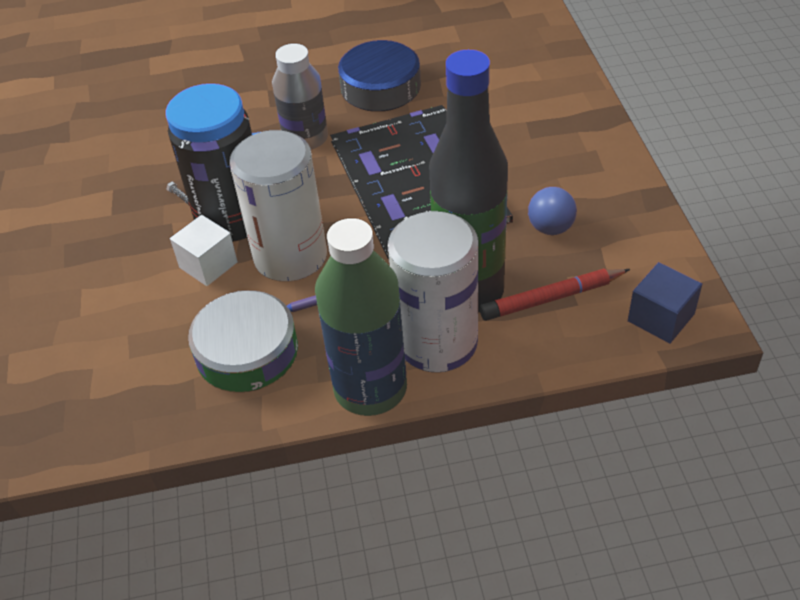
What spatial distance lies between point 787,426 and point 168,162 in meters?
1.14

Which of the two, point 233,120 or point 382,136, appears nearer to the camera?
point 233,120

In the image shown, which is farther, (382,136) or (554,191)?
(382,136)

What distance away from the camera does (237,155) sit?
793mm

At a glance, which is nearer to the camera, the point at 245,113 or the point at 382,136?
the point at 245,113

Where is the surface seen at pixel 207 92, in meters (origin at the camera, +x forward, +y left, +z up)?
(0.833, 0.163, 0.176)

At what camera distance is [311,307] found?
843 millimetres

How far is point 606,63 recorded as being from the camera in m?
2.31

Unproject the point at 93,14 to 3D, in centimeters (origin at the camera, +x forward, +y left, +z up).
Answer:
(117.2, 36.6, 34.1)

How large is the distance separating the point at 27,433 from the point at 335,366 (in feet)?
0.84

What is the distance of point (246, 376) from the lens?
0.77 m

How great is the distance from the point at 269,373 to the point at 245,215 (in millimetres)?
138

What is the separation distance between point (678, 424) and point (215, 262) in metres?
1.03

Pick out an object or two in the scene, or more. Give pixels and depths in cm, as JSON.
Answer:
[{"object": "ball", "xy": [552, 211], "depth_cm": 85.3}, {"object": "bottle", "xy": [473, 168], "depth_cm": 71.6}]

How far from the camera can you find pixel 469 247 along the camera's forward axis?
710 mm

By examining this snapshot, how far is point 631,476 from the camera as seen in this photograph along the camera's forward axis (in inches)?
62.15

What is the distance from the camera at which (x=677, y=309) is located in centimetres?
76.6

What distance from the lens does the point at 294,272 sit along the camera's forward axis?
85.2 cm
